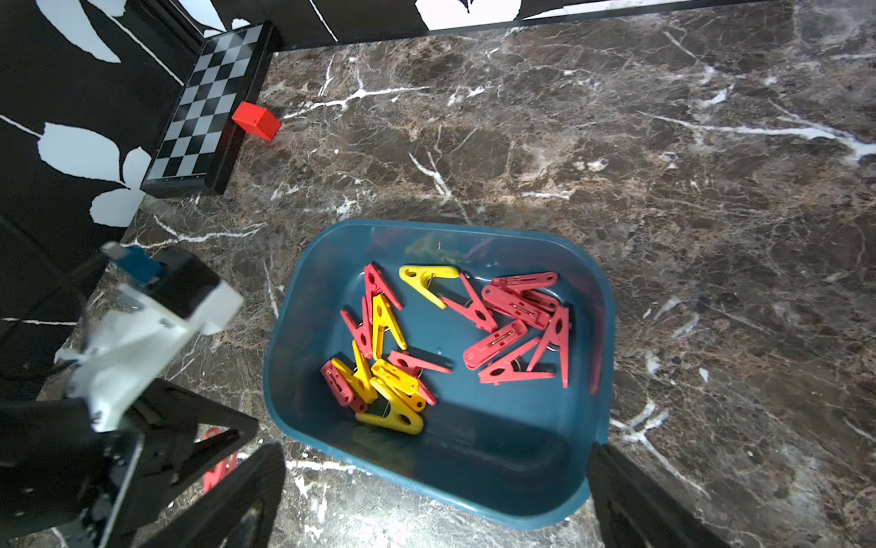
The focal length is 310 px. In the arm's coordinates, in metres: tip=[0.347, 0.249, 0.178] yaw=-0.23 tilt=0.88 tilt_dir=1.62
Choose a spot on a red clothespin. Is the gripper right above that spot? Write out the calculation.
Red clothespin: pixel (500, 371)
Spot straight below the gripper: (500, 429)
Gap right in the picture ≈ 0.003 m
Gap up in the picture ≈ 0.040 m
Picture right, in the arm's axes = (cos(yaw), sin(yaw)) = (cos(-0.23), sin(-0.23)) = (0.974, -0.228)
Picture up, in the arm's axes = (-sin(yaw), cos(yaw)) = (0.228, 0.974)
Move = gap right · picture right + gap up · picture up = 0.003 · (0.974, -0.228) + 0.040 · (0.228, 0.974) = (0.012, 0.038) m
Target = tip + move = (0.347, 0.249) + (0.012, 0.038) = (0.359, 0.287) m
Length of the move = √(0.012² + 0.038²) = 0.040 m
Lined up (within 0.02 m)? 0.040 ≥ 0.02, so no
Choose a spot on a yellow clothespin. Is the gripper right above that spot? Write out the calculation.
Yellow clothespin: pixel (418, 276)
Spot straight below the gripper: (500, 429)
Gap right in the picture ≈ -0.066 m
Gap up in the picture ≈ 0.120 m
Picture right, in the arm's axes = (cos(yaw), sin(yaw)) = (cos(-0.23), sin(-0.23)) = (0.974, -0.228)
Picture up, in the arm's axes = (-sin(yaw), cos(yaw)) = (0.228, 0.974)
Move = gap right · picture right + gap up · picture up = -0.066 · (0.974, -0.228) + 0.120 · (0.228, 0.974) = (-0.037, 0.132) m
Target = tip + move = (0.347, 0.249) + (-0.037, 0.132) = (0.310, 0.381) m
Length of the move = √((-0.037)² + 0.132²) = 0.137 m
Lined up (within 0.02 m)? 0.137 ≥ 0.02, so no
